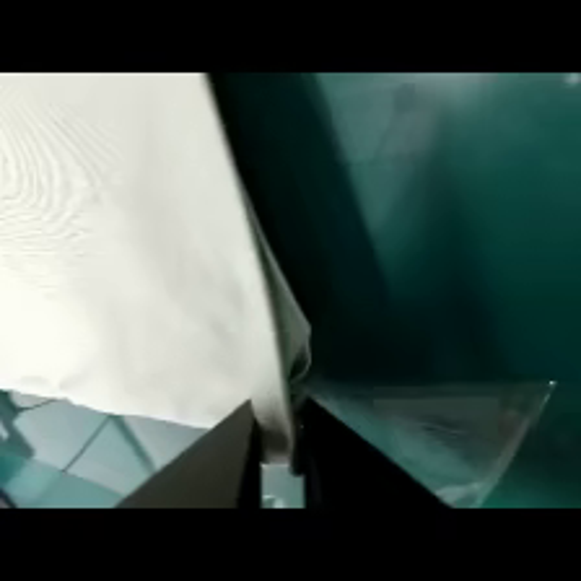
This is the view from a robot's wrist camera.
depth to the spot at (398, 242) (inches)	5
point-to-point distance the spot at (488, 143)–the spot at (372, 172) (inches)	1
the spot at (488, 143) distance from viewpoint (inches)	5
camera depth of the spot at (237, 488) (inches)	4
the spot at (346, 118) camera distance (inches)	5
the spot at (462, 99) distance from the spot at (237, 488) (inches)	3
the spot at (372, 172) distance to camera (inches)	5
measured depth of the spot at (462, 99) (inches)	4
